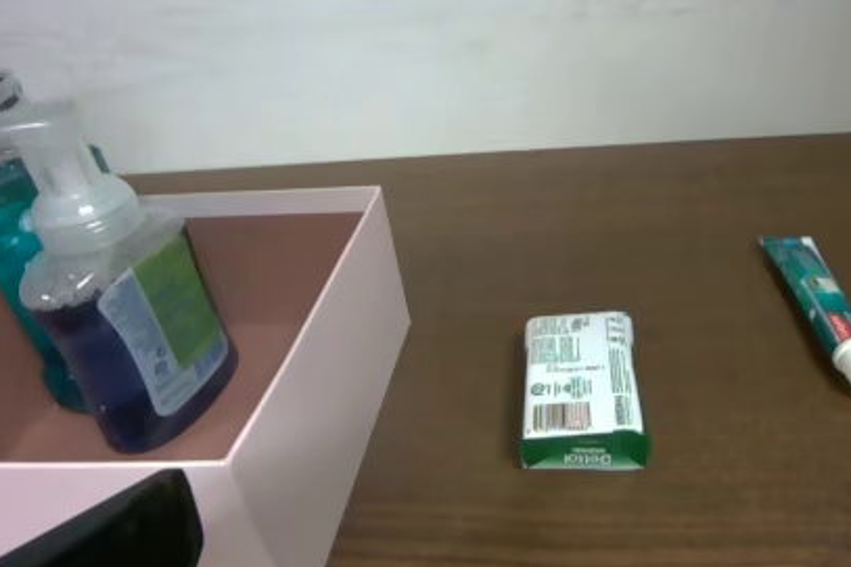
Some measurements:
> Seen from behind a backlit sign showing this photo, does the teal toothpaste tube located at (843, 333) appear to the left or right of the green soap packet located at (582, 396)?
(a) right
(b) left
b
> Which side edge of the image is the teal toothpaste tube located at (843, 333) close to, left or right?
(a) left
(b) right
b
> With pixel x increasing to the right, is the green soap packet located at (582, 396)'s x-coordinate minus the image centre's x positive or negative?
(a) negative
(b) positive
b
